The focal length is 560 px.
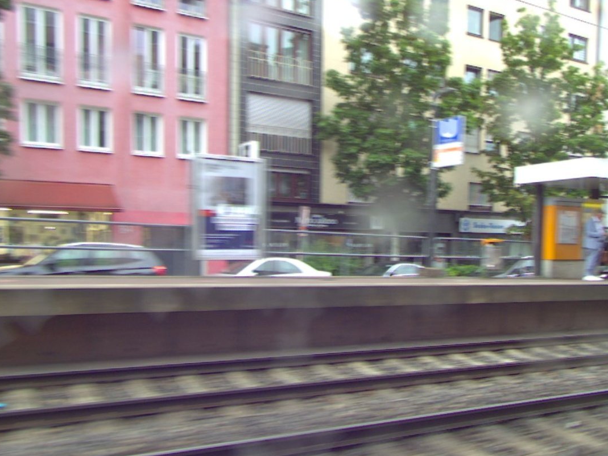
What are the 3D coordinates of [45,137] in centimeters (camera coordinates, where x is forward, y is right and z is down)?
(1882, -872, -291)

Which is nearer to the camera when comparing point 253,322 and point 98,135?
point 253,322

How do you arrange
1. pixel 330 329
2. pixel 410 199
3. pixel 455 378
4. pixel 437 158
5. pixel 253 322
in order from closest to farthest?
pixel 455 378 < pixel 253 322 < pixel 330 329 < pixel 437 158 < pixel 410 199

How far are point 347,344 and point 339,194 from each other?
48.9ft

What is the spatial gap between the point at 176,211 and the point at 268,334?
40.2ft

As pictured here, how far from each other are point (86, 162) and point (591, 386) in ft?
54.9

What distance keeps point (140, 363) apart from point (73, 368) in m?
0.90

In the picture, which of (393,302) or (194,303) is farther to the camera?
(393,302)

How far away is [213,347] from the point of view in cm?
878

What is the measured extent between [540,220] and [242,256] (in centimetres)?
857

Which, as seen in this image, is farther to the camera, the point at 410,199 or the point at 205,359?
the point at 410,199

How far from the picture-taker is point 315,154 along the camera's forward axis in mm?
23653

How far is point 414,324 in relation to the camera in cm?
1082

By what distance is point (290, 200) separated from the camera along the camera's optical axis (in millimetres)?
22949

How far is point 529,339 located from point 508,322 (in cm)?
185

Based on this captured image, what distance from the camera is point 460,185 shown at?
27.8 meters

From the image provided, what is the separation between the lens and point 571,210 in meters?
15.1

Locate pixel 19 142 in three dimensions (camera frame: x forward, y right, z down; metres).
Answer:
(17.94, -9.16, -2.62)

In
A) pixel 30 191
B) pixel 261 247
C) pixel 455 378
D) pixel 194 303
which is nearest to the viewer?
pixel 455 378

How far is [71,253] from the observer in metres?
9.16

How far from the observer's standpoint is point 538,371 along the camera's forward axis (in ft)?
25.8

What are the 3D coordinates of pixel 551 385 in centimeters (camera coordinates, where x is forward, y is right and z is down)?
(692, 306, 187)

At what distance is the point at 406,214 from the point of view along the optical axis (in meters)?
21.4
